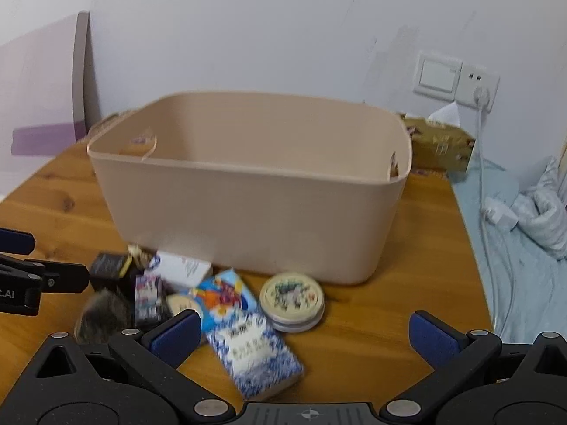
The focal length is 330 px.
(1) For the part of the light blue cloth @ x=530, y=244 to be deleted by the crop, which half of the frame should be trimmed off, right or left?
(a) left
(b) right
Solution: (b) right
(2) Suppose two grippers wait at opposite side edges of the image. Which one, left or right, has the longer reach to the patterned box @ x=438, y=144?
(a) right
(b) left
Solution: (b) left
(3) If a tape measure were stretched from the blue-white tissue pack to the grey-brown furry pouch, which way would it unroll in the image, right or left?
(a) right
(b) left
Solution: (b) left
(4) Using column numbers that increase to the right, is the column of the wall socket the smaller number compared with the grey-brown furry pouch?
(a) yes
(b) no
Solution: (b) no
(5) If I push the light blue cloth @ x=530, y=244 from its right side, will it move toward the centre or away from the centre of the photo?
(a) away from the centre
(b) toward the centre
Solution: (b) toward the centre
(6) Imagine arms parked at each side of the frame. Which arm, right or left, would need to stretch more to reach the wall socket?
(a) left
(b) right
Solution: (a) left
